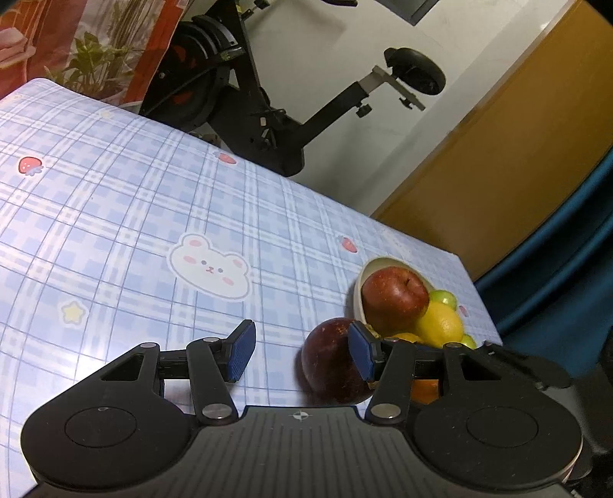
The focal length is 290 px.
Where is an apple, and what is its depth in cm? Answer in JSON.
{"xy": [394, 296], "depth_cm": 22.5}
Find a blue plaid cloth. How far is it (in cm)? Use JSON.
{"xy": [92, 225], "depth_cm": 16.3}
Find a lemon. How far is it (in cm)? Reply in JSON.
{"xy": [439, 327], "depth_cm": 24.3}
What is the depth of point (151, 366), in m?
0.079
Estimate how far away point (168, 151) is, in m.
0.265
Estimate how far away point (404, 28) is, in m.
0.789
